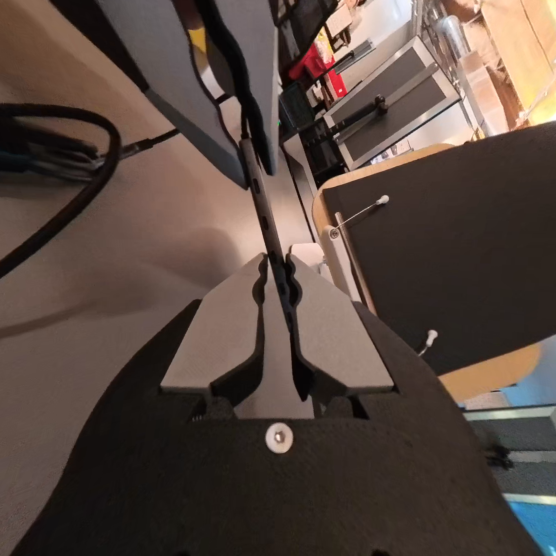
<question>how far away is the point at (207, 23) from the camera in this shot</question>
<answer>Roughly 10.7 centimetres from the viewpoint.</answer>
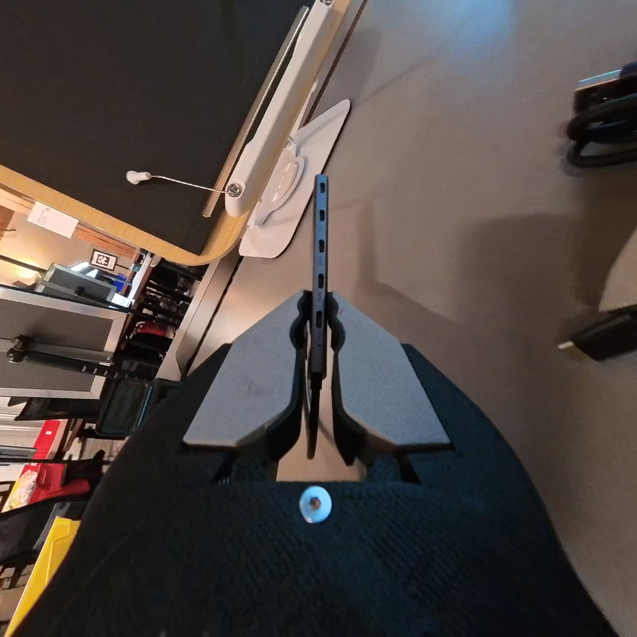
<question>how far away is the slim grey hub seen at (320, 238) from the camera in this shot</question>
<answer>Roughly 14.4 centimetres from the viewpoint.</answer>
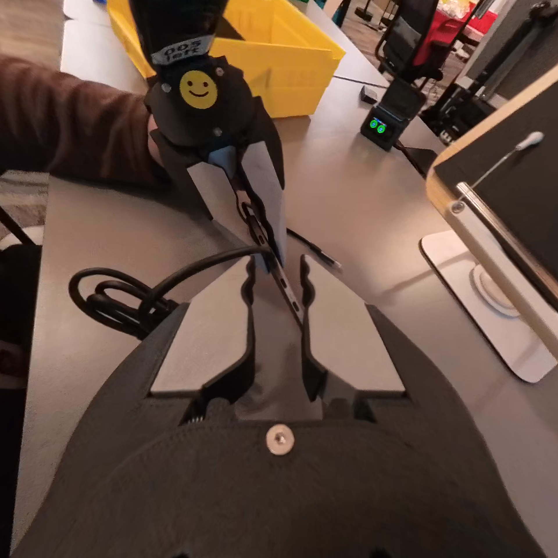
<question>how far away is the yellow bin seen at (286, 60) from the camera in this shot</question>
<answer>Roughly 33.5 centimetres from the viewpoint.</answer>
